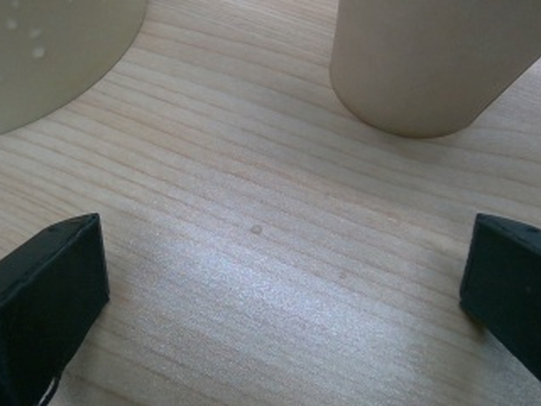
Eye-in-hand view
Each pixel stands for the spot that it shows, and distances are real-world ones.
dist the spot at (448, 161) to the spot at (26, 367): 120 millimeters.
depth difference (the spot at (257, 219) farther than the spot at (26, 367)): 50 millimeters.
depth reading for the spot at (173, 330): 92 millimeters.
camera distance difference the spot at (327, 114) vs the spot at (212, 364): 35 millimeters.
